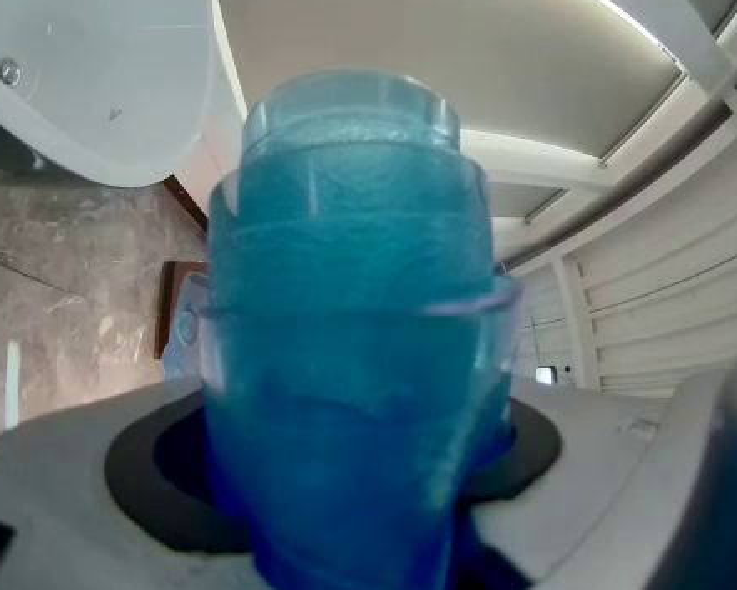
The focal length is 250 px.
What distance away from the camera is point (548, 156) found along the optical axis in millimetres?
1111

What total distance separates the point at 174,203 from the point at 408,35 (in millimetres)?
1265

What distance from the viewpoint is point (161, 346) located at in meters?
0.922

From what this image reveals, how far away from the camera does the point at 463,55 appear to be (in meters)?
0.625

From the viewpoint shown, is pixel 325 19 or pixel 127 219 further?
pixel 127 219

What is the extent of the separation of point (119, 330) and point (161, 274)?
0.348 m

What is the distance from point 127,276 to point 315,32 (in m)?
1.121

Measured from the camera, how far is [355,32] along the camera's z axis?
1.757 ft

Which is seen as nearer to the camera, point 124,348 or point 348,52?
point 348,52

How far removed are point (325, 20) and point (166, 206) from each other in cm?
104.4

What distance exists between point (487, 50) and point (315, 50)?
0.607m

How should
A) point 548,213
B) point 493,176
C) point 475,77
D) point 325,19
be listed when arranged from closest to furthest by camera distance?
point 325,19 < point 475,77 < point 493,176 < point 548,213

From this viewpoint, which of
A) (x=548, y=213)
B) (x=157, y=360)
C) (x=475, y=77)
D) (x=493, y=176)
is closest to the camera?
(x=475, y=77)

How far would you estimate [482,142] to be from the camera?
104.6 cm

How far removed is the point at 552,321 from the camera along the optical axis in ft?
7.013

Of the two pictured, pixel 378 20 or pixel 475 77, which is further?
pixel 475 77

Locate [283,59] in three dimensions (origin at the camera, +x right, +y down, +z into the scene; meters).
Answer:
(-0.269, -0.790, 0.590)

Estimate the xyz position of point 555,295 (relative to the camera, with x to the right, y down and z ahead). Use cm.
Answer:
(164.3, 5.3, 201.9)

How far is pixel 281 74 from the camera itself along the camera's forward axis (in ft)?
2.117

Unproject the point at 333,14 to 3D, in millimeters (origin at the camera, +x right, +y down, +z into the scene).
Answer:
(-75, -829, 466)

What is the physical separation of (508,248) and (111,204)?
257.0 cm

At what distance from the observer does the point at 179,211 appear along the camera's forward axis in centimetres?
103.1

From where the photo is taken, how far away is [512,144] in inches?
42.26
